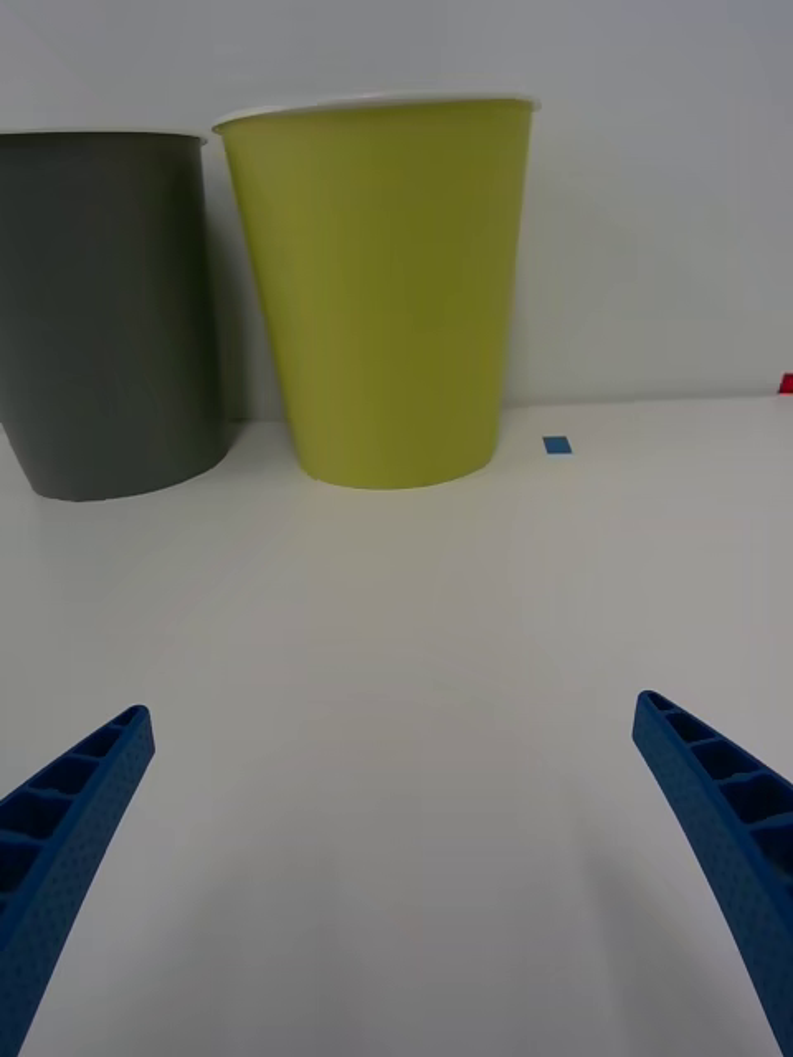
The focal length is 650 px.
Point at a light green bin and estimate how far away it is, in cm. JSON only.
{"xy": [384, 270], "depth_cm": 37.9}
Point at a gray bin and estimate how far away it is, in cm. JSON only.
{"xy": [108, 347], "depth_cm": 42.5}
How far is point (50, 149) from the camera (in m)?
0.36
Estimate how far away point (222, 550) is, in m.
0.39
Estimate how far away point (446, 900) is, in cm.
18.8
